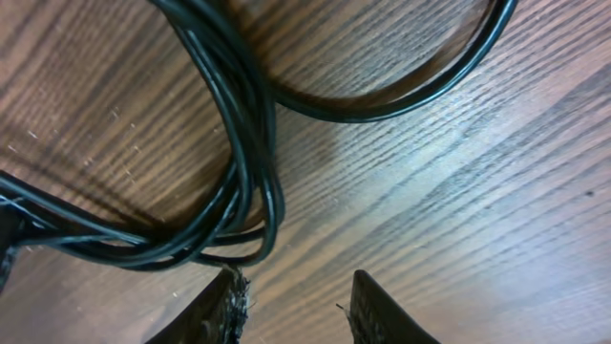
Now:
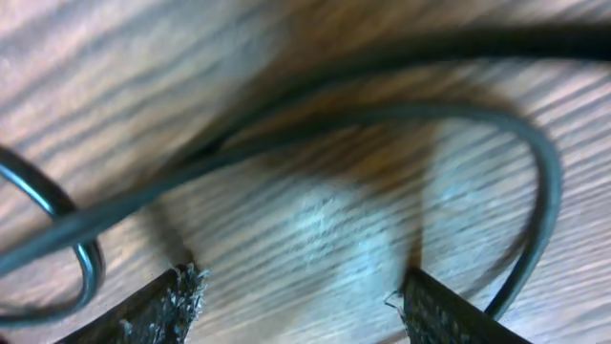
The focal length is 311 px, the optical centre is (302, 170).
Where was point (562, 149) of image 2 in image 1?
out of view
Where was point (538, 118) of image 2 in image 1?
out of view
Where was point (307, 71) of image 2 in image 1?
out of view
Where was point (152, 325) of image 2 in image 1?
on the gripper
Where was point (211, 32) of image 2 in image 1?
out of view
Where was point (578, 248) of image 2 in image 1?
out of view
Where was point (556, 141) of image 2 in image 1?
out of view
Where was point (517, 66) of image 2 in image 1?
out of view
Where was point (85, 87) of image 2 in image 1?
out of view
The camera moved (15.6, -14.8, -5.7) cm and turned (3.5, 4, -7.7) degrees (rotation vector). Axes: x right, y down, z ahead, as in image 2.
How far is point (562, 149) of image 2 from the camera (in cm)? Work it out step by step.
Same point in image 1: out of view, so can't triangulate
Estimated depth ≈ 7.1 cm
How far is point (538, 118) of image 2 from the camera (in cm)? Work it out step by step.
Same point in image 1: out of view, so can't triangulate
Estimated depth ≈ 6.8 cm
